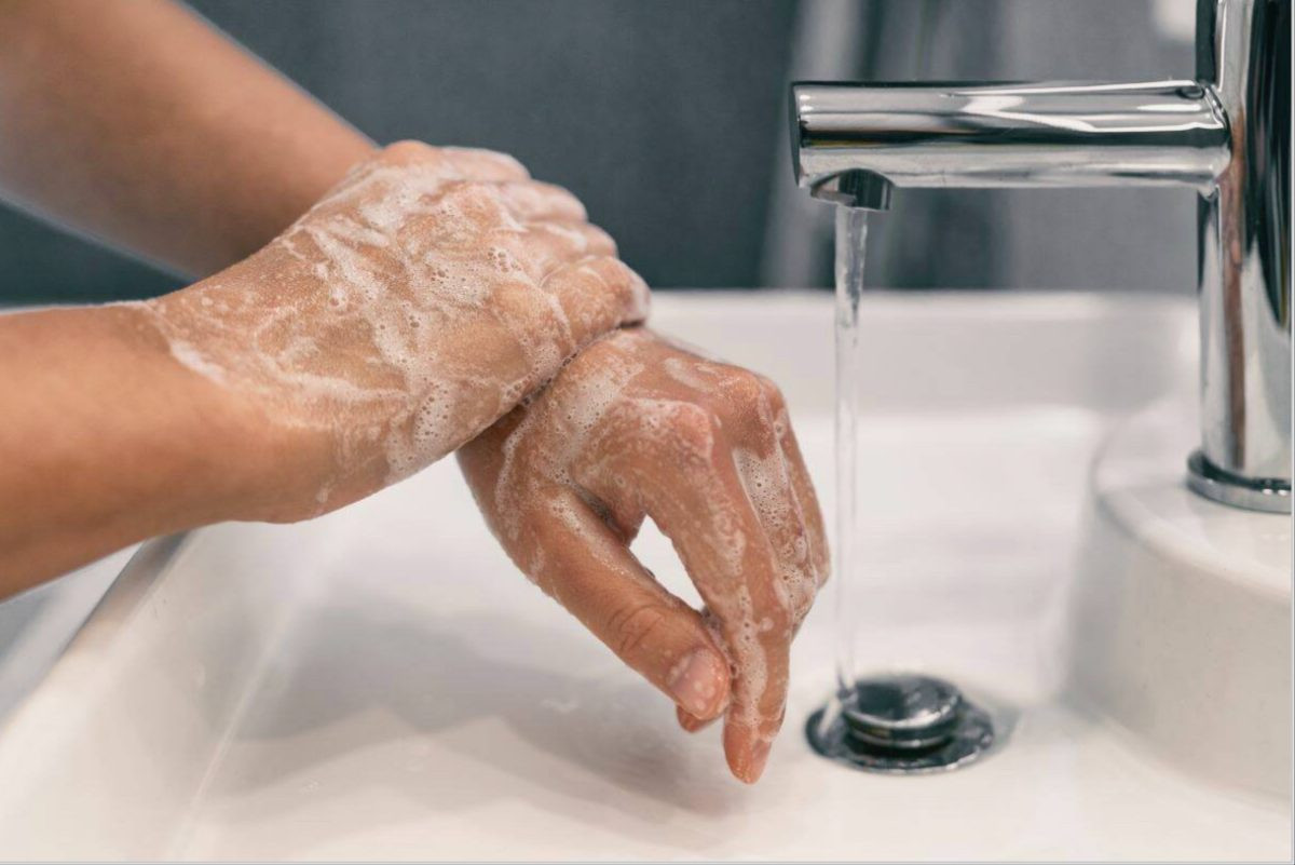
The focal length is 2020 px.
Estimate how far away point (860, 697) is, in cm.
68.7
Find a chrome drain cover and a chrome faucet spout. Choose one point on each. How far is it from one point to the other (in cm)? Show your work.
Chrome drain cover: at (901, 727), depth ≈ 66.4 cm
Chrome faucet spout: at (1012, 132), depth ≈ 61.6 cm
Offset across the image ≈ 19.0 cm
Depth offset = 66.4 - 61.6 = 4.8 cm
Straight-line distance = √(offset across the image² + depth offset²) = √(19.0² + 4.8²) = 19.6 cm
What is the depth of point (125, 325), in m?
0.587
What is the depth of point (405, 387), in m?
0.611
